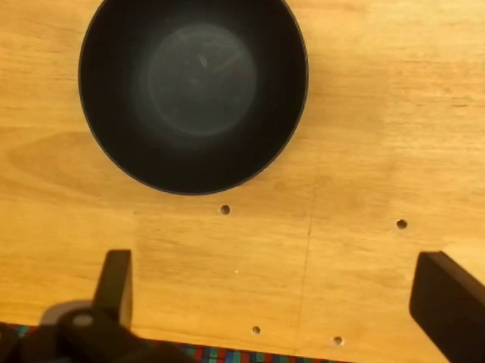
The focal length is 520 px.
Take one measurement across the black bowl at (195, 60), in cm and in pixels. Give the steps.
Real size ≈ 17.5 cm
Edges: (79, 75), (307, 75)
Apparent size = 307 − 79 = 228 px
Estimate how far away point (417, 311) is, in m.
0.16
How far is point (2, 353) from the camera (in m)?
0.10
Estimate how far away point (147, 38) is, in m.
0.45
